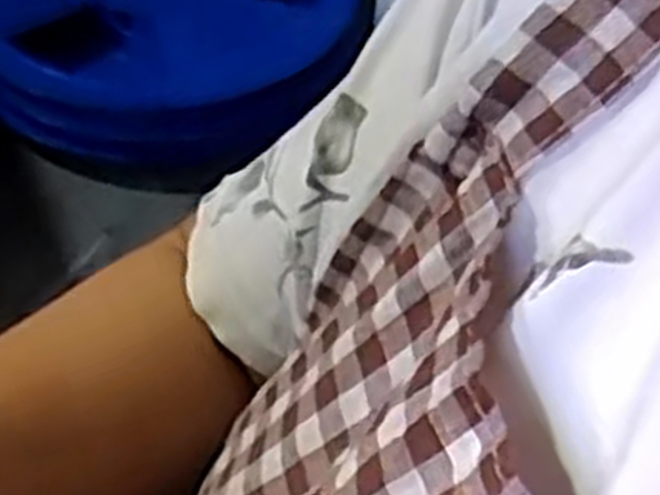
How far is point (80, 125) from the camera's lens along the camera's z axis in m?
0.832

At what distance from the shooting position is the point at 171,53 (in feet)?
2.918

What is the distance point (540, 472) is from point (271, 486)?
0.077 metres

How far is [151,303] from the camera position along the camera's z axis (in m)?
0.368

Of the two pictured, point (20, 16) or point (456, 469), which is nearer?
point (456, 469)

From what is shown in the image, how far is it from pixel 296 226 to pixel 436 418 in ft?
0.388

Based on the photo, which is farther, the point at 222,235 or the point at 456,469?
the point at 222,235

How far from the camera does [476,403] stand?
21.6 cm

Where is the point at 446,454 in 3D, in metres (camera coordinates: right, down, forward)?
(0.022, 0.038, 0.220)

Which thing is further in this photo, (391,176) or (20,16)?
(20,16)

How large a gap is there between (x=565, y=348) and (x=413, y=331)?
0.140 feet

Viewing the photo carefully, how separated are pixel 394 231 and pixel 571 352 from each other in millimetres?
69

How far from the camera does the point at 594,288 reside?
0.225 meters

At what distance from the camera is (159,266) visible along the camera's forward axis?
1.261 ft

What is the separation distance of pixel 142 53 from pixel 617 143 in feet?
2.270

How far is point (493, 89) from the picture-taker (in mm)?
254

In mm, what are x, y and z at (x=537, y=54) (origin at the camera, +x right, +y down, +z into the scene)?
(44, -41, 248)

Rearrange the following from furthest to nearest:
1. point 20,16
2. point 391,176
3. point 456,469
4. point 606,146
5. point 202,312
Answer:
1. point 20,16
2. point 202,312
3. point 391,176
4. point 606,146
5. point 456,469

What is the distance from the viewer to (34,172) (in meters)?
0.954

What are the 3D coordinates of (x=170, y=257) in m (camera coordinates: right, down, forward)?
(-0.053, 0.003, 0.386)

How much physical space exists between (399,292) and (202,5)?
2.318 feet

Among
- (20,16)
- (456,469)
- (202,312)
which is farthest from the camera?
(20,16)

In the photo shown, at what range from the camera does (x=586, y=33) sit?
0.242m
